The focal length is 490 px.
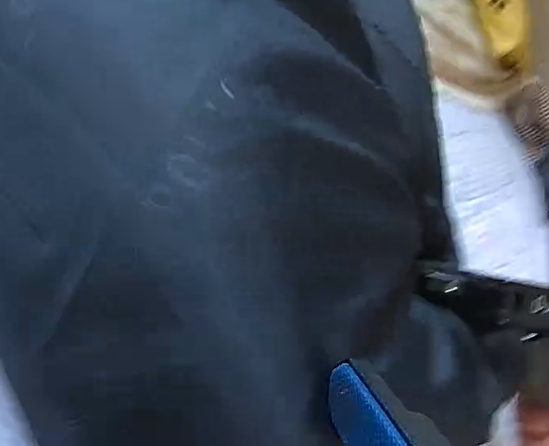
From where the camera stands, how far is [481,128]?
23.92 inches

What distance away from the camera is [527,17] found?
64.1 cm

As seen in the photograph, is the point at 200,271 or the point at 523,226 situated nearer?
the point at 200,271

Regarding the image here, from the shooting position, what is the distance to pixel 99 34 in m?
0.116

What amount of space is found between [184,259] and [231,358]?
0.082 ft

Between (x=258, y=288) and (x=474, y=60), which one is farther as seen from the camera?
(x=474, y=60)

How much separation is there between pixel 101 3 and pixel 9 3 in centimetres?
2.8

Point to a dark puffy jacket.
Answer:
[161,162]

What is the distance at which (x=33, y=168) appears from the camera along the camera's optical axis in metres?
0.109

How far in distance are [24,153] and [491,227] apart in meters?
0.476

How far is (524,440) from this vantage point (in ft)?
1.241

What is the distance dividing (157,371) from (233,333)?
19mm

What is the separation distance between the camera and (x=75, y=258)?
0.106m

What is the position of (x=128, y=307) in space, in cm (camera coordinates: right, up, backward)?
(-3.2, -1.9, -10.6)

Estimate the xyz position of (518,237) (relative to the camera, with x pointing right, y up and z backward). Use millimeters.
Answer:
(294, -16, -532)

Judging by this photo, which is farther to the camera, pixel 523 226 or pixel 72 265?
pixel 523 226

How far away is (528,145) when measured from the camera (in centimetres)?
68.1

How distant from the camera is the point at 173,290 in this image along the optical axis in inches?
4.20
